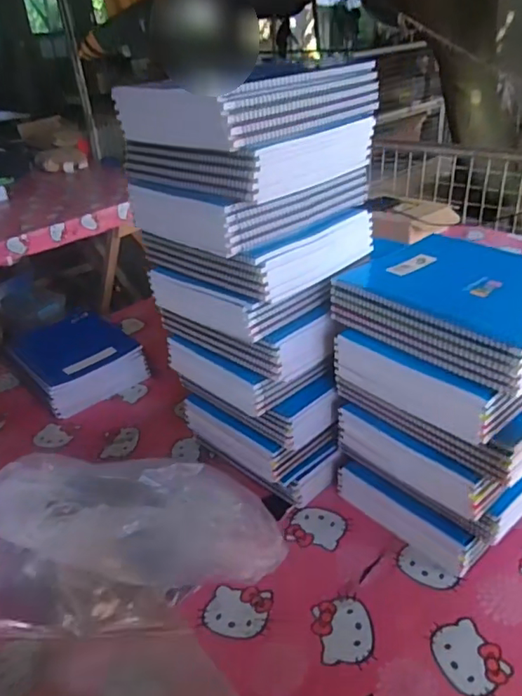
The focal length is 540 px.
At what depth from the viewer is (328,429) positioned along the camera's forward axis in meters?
0.800

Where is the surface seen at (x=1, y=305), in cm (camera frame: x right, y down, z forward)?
(-121.4, -19.8, 254.2)

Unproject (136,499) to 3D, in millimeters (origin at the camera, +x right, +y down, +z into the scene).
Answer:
(-152, 185, 665)

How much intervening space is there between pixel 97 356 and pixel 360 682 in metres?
0.765

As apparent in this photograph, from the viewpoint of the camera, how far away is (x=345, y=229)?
0.702 metres

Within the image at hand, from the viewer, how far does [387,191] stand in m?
2.115

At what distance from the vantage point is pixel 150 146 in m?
0.687

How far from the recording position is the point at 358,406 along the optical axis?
2.382 ft

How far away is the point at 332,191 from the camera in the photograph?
0.699m

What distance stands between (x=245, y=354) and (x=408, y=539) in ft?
1.124

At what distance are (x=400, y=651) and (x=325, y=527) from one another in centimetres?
19.6

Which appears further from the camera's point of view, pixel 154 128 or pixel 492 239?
pixel 492 239

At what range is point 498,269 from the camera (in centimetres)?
65.7

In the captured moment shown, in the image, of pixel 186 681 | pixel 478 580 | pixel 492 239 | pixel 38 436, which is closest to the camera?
pixel 186 681

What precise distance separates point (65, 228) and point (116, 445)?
1728 millimetres

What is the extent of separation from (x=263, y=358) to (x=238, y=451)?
193mm

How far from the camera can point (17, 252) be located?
7.544 ft

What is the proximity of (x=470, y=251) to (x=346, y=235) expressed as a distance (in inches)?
6.45

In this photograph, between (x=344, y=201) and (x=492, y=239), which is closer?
(x=344, y=201)

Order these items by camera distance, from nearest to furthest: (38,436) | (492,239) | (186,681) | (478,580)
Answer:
(186,681), (478,580), (38,436), (492,239)

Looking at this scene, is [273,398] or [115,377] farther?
[115,377]

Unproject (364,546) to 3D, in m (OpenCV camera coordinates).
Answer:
(0.143, 0.274, 0.753)

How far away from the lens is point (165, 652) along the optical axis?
647 mm
